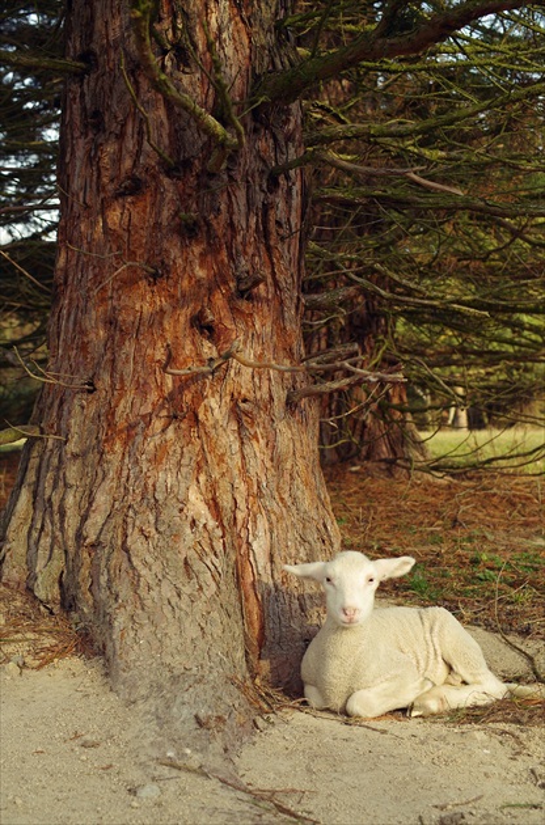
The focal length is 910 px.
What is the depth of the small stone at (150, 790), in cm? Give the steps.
Edges: (136, 790), (161, 790)
True size ≈ 10.1 cm
Apparent size = 161 - 136 = 25 px
Distance from the camera = focal length × true size / apparent size = 910 × 10.1 / 25 = 367.6 cm
